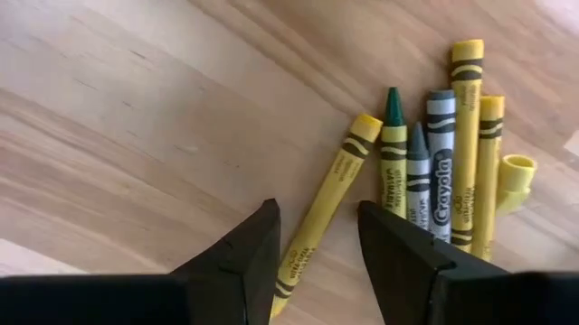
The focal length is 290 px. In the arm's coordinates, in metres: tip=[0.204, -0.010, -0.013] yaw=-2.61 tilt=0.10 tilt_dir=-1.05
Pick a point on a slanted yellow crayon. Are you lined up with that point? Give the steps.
Slanted yellow crayon: at (327, 203)
Spot straight below the gripper: (323, 212)
Gap right in the image ≈ 0.001 m
Gap up in the image ≈ 0.004 m
Image right, in the arm's axes = (cos(yaw), sin(yaw)) = (cos(-2.61), sin(-2.61)) = (-0.862, -0.507)
Image up, in the arm's axes = (-sin(yaw), cos(yaw)) = (0.507, -0.862)
Move = gap right × image right + gap up × image up = 0.001 × (-0.862, -0.507) + 0.004 × (0.507, -0.862) = (0.001, -0.004) m
Target = tip + move = (0.204, -0.010) + (0.001, -0.004) = (0.205, -0.014) m
Distance to move = √(0.001² + (-0.004)²) = 0.004 m
Lined up (within 0.02 m)? 0.004 < 0.02, so yes
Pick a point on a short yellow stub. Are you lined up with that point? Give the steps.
Short yellow stub: at (514, 176)
Spot straight below the gripper: (323, 212)
Gap right in the image ≈ 0.070 m
Gap up in the image ≈ 0.015 m
Image right, in the arm's axes = (cos(yaw), sin(yaw)) = (cos(-2.61), sin(-2.61)) = (-0.862, -0.507)
Image up, in the arm's axes = (-sin(yaw), cos(yaw)) = (0.507, -0.862)
Move = gap right × image right + gap up × image up = 0.070 × (-0.862, -0.507) + 0.015 × (0.507, -0.862) = (-0.053, -0.048) m
Target = tip + move = (0.204, -0.010) + (-0.053, -0.048) = (0.151, -0.058) m
Distance to move = √((-0.053)² + (-0.048)²) = 0.072 m
Lined up (within 0.02 m)? 0.072 ≥ 0.02, so no
